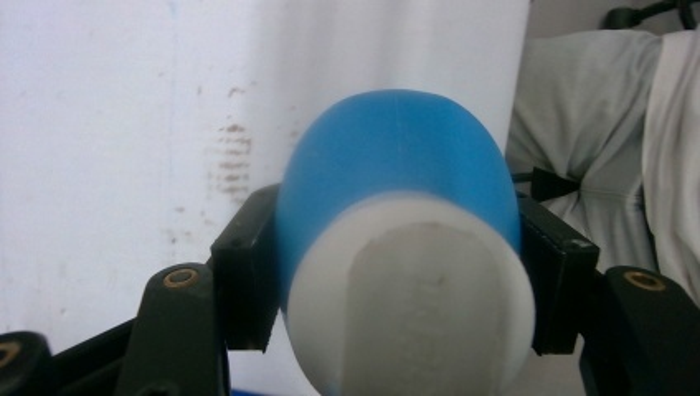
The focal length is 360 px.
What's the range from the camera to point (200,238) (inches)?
13.5 in
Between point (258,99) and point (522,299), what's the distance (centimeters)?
30.0 cm
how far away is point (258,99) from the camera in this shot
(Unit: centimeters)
32.0 cm
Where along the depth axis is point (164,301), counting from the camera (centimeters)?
6.6 cm
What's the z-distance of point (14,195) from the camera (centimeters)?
35.6 cm
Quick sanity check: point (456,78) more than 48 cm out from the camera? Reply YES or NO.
NO
